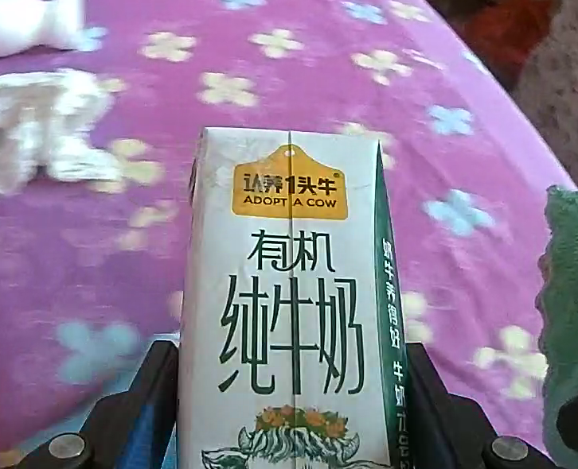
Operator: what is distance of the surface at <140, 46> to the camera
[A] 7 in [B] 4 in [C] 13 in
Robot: [C] 13 in
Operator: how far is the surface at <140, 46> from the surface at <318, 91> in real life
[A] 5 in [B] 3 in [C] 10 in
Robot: [A] 5 in
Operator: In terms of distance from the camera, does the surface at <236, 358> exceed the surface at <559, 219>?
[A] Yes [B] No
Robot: [B] No
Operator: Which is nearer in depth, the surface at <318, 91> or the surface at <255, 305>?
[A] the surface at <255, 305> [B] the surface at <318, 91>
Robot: [A] the surface at <255, 305>
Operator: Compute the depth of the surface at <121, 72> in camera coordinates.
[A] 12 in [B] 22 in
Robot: [A] 12 in
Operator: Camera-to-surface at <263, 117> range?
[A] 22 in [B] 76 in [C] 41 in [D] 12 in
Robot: [D] 12 in
